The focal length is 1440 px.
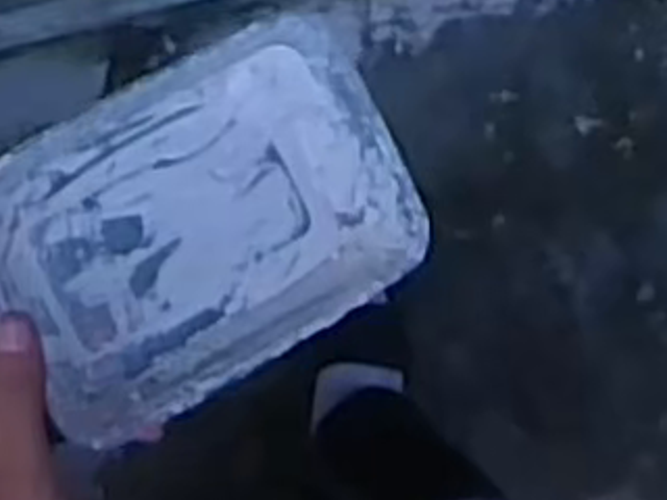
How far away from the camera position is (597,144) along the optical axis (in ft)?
5.677

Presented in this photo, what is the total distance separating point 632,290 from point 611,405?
5.40 inches

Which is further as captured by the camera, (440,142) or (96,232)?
(440,142)

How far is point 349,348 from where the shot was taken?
1636 millimetres

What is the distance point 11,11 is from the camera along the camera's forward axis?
1.073 metres

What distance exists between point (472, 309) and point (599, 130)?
0.854ft

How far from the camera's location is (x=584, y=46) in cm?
172.1

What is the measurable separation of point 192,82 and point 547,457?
48.37 inches

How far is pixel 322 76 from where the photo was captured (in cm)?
58.1

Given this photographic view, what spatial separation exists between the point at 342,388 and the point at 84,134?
1028 mm

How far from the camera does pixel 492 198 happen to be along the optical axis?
1.706 meters

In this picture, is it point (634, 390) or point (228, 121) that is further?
point (634, 390)

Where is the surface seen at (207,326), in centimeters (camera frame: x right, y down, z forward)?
(-5.1, 3.1, 58.2)

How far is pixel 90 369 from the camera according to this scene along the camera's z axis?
561 mm

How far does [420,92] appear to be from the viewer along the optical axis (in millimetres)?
1679

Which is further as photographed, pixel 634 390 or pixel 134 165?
pixel 634 390

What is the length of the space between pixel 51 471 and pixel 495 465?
4.157ft

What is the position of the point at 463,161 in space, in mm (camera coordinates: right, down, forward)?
(151, -103, 1697)

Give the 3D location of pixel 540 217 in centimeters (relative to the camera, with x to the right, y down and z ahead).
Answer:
(24.2, -3.8, 171.5)

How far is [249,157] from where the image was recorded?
59.4 centimetres

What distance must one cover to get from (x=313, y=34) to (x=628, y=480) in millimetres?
1234
